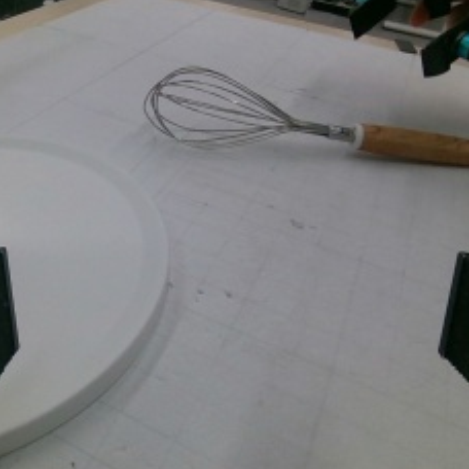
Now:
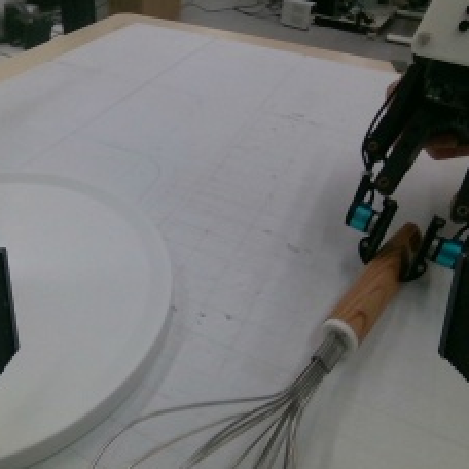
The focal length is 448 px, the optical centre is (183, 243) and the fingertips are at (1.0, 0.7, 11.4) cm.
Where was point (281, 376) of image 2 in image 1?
[285, 358]
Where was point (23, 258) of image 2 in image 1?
[7, 227]
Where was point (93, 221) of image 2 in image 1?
[83, 190]
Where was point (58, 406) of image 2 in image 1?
[42, 387]
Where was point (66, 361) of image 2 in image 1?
[53, 338]
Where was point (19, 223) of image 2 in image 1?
[3, 190]
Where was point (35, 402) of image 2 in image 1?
[18, 382]
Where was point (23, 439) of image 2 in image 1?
[5, 422]
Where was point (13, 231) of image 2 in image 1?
out of view
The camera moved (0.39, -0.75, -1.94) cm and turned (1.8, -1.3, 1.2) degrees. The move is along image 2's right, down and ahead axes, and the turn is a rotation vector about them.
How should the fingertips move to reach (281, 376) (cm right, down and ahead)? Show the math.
In image 1: (285, 358)
Lens distortion: small
Without the rotation = (285, 358) rotated by (-1.8, 1.3, -1.2) degrees = (299, 372)
Shift in x = 299 - 281 = 18 px
Pixels from centre = 299 - 183 = 116 px
Depth = (focal length × move right - pixels from centre × move ahead) / shift = (448 × 0.39 - 116 × (-1.94)) / 18 = (174.72 - (-225.04)) / 18 = 399.76 / 18 = 22.2 cm
Right of the camera = (x - centre x) × depth / focal length = (281 - 183) × 22.2 / 448 = 4.9 cm
Down from the camera = (y - centre y) × depth / focal length = (376 - 243) × 22.2 / 448 = 6.6 cm
Offset = (right, down, depth) - fingertips = (4.9, 6.6, 22.2) - (1.0, 0.7, 11.4) = (3.9, 5.9, 10.8) cm
Would closing now pinch that exact spot? no
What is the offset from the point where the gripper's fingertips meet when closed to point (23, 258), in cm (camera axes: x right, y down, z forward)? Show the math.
In image 1: (7, 227)
Lens distortion: small
Without the rotation = (7, 227) rotated by (-1.8, 1.3, -1.2) degrees = (19, 245)
Shift in y = 245 - 258 = -13 px
Pixels from centre = 245 - 243 = 2 px
Depth = (focal length × move down - pixels from centre × move ahead) / shift = (448 × (-0.75) - 2 × (-1.94)) / (-13) = (-336 - (-3.88)) / (-13) = -332.12 / (-13) = 25.5 cm
Right of the camera = (x - centre x) × depth / focal length = (23 - 183) × 25.5 / 448 = -9.1 cm
Down from the camera = (y - centre y) × depth / focal length = (258 - 243) × 25.5 / 448 = 0.9 cm
Offset = (right, down, depth) - fingertips = (-9.1, 0.9, 25.5) - (1.0, 0.7, 11.4) = (-10.1, 0.2, 14.1) cm
Would closing now pinch that exact spot? no
